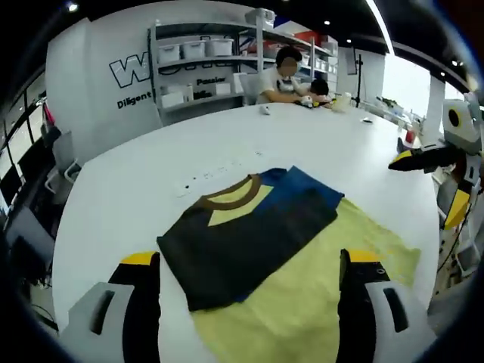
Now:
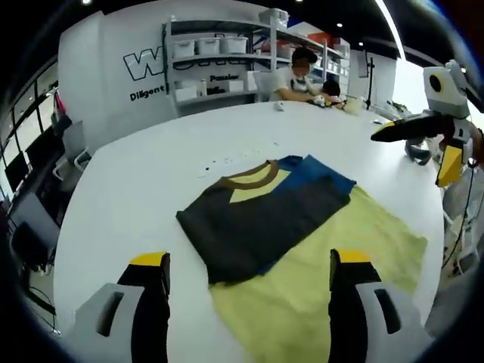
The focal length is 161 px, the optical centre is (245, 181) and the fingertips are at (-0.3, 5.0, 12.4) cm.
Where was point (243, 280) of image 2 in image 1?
[222, 307]
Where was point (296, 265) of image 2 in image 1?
[276, 291]
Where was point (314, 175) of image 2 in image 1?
[298, 190]
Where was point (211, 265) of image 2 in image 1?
[191, 294]
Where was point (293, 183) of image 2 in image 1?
[276, 200]
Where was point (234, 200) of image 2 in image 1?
[213, 222]
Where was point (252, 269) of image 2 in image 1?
[230, 297]
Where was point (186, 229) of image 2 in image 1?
[166, 255]
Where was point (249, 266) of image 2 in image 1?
[227, 294]
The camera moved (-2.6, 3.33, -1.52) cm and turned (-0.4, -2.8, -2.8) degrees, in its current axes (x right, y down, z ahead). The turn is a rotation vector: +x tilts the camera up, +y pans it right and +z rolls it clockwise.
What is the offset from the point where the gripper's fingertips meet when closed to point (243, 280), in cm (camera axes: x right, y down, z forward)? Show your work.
In image 1: (222, 307)
Lens distortion: too large to triangulate
Depth by eye ≈ 17.5 cm
Right of the camera ≈ -0.3 cm
Down from the camera ≈ 12.4 cm
Offset = (right, down, depth) - fingertips = (-0.3, 12.4, 17.5) - (-0.3, 5.0, 12.4) = (0.0, 7.4, 5.1) cm
Between the fingers? no
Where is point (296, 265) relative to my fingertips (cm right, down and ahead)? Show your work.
In image 1: (276, 291)
Lens distortion: too large to triangulate
Depth by eye ≈ 18.6 cm
Right of the camera ≈ 6.8 cm
Down from the camera ≈ 11.3 cm
Offset = (right, down, depth) - fingertips = (6.8, 11.3, 18.6) - (-0.3, 5.0, 12.4) = (7.1, 6.3, 6.2) cm
Between the fingers? no
